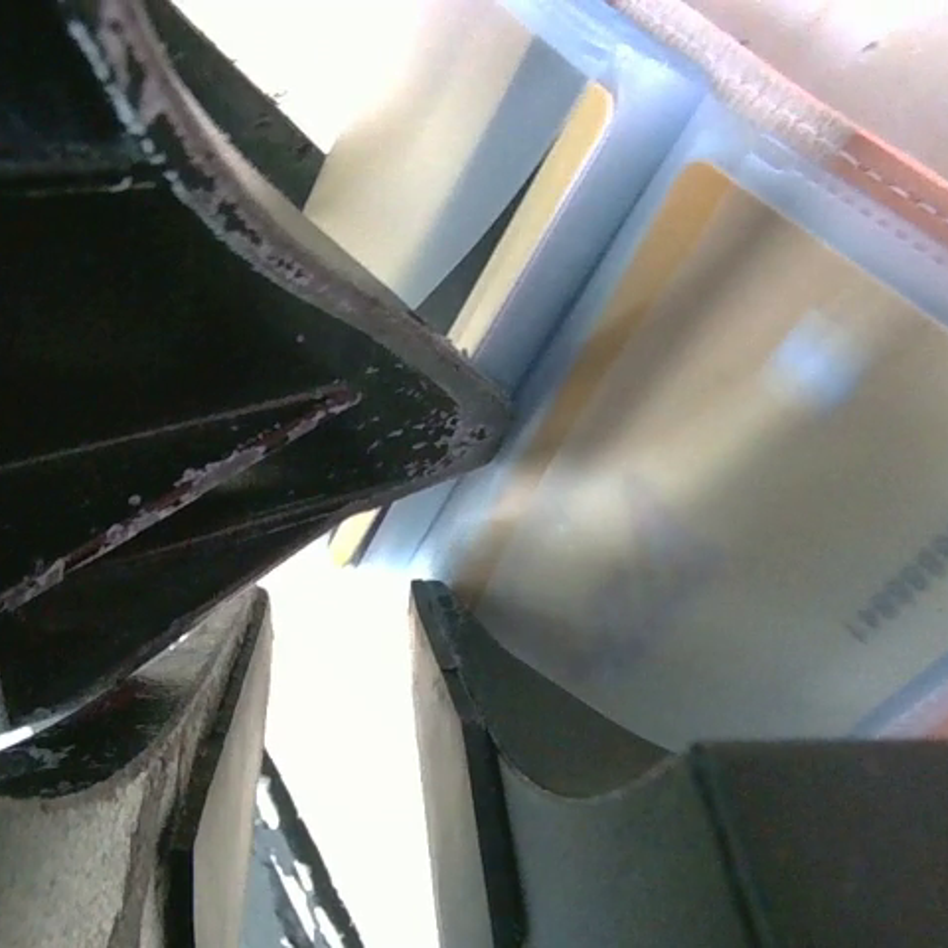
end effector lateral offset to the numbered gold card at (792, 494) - Right 0.051 m
